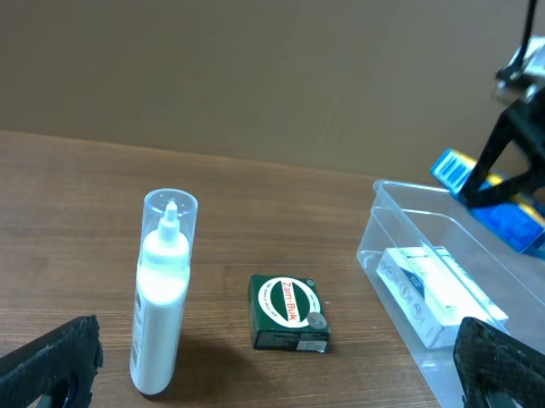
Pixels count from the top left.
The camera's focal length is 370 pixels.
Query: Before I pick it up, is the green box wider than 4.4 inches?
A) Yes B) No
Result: B
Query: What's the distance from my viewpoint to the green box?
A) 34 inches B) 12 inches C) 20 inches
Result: B
